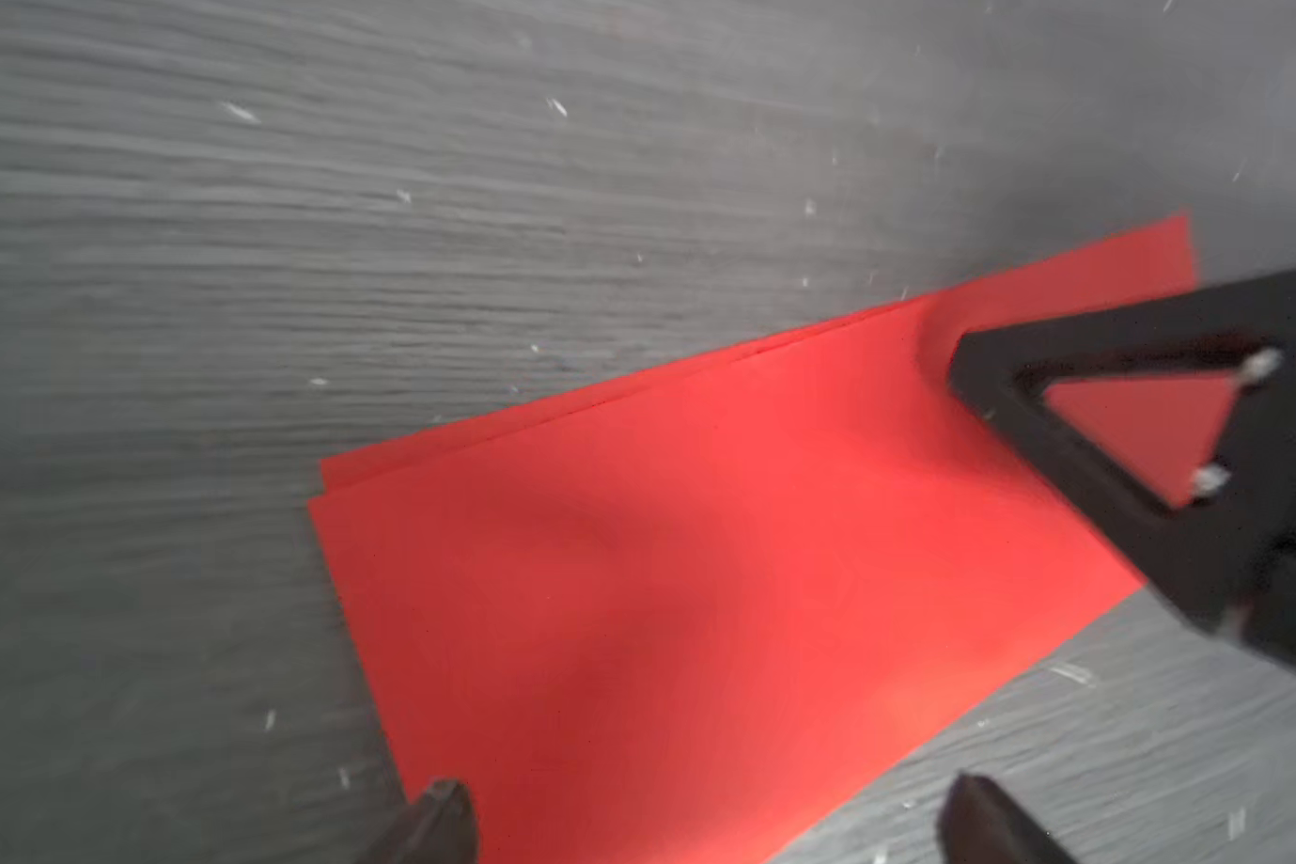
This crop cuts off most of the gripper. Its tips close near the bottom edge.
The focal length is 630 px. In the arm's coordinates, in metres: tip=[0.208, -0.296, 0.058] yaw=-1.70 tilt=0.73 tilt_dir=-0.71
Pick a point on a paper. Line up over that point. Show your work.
Paper: at (661, 601)
Where the gripper would land: (606, 739)
Offset right in the picture ≈ 0.013 m
Offset up in the picture ≈ 0.027 m
Picture right, in the arm's axes = (cos(yaw), sin(yaw)) = (cos(-1.70), sin(-1.70)) = (-0.129, -0.992)
Picture up, in the arm's axes = (-sin(yaw), cos(yaw)) = (0.992, -0.129)
Move = offset right × picture right + offset up × picture up = 0.013 × (-0.129, -0.992) + 0.027 × (0.992, -0.129) = (0.025, -0.016) m
Goal = tip + move = (0.208, -0.296) + (0.025, -0.016) = (0.233, -0.312) m
Length of the move = √(0.025² + (-0.016)²) = 0.030 m
Already lined up (within 0.02 m)? 0.030 ≥ 0.02, so no
